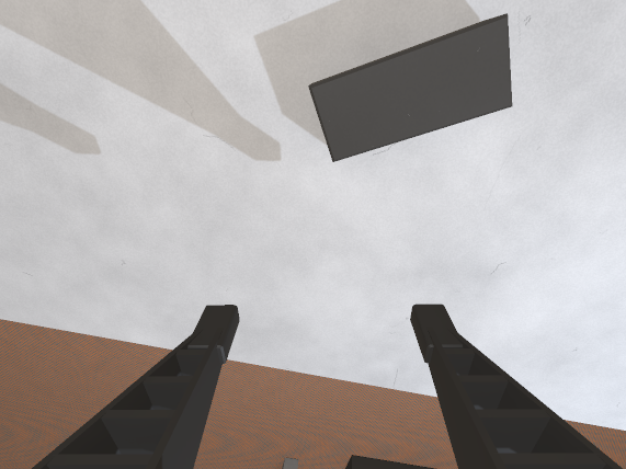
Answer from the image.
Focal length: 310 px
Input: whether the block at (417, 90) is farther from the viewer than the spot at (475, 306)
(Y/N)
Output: N.
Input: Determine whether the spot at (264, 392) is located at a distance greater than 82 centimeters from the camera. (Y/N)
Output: Y.
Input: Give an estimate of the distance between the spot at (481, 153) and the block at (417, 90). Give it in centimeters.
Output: 4.5 centimeters.
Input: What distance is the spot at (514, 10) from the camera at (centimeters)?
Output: 9.5 centimeters.
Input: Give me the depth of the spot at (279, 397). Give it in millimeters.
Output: 1451 millimeters.
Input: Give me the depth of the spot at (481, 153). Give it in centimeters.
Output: 11.8 centimeters.
